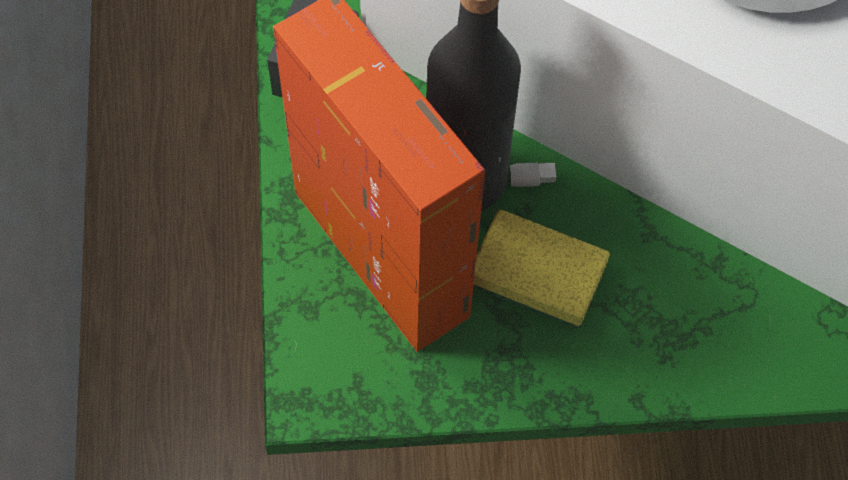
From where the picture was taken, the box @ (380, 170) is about 1.1 m away.
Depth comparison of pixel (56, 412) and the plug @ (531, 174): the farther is pixel (56, 412).
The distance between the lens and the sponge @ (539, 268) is 1.3 m.
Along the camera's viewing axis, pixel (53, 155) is 2.0 m out.
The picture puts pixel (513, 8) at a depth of 1.3 m.
